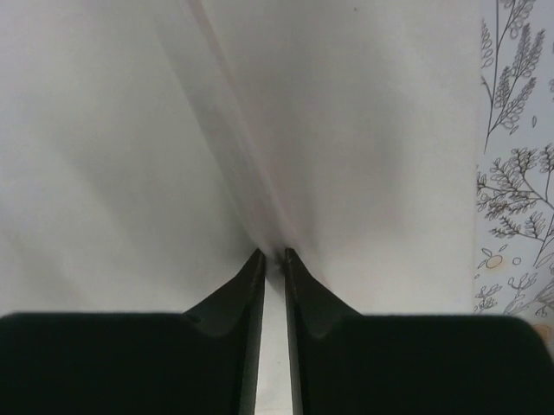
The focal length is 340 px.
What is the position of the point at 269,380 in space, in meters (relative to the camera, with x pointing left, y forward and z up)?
(0.004, 0.198, -0.099)

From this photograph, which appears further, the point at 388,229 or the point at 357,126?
the point at 388,229

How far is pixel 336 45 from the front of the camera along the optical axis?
0.11 m

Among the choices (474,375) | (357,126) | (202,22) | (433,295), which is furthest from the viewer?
(433,295)

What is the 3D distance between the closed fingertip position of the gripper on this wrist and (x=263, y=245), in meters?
0.007

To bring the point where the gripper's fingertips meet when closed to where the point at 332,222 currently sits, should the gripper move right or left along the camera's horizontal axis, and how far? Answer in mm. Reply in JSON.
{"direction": "right", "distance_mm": 26}

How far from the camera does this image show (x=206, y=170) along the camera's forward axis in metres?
0.13

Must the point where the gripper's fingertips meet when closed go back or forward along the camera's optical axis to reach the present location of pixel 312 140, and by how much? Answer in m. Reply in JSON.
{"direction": "back", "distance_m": 0.022}

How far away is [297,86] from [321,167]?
33mm

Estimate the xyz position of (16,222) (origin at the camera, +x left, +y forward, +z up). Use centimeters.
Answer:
(10.0, 12.9, -0.4)

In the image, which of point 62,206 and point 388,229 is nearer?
point 62,206

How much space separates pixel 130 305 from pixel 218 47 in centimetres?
11.8

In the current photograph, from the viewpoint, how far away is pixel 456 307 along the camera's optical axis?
0.20 m

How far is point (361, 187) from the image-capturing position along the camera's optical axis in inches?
5.59

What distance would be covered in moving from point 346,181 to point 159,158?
0.07 metres

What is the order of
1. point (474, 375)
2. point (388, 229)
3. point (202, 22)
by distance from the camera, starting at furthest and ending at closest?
1. point (388, 229)
2. point (202, 22)
3. point (474, 375)

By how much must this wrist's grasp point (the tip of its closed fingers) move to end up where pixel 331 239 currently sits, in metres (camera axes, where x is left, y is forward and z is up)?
(-0.026, 0.007, 0.006)

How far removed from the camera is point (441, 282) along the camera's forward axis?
0.18m

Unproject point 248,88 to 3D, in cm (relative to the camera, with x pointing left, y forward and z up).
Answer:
(1.0, 11.4, 4.1)

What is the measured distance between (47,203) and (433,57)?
0.15m

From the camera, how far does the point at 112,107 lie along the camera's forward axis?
4.42 inches

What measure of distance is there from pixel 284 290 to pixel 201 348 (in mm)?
119

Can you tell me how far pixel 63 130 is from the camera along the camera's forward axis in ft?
0.37

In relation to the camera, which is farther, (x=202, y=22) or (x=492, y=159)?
(x=492, y=159)

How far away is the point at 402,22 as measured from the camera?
0.354ft

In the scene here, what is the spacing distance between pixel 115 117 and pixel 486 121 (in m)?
0.14

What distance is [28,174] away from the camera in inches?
4.74
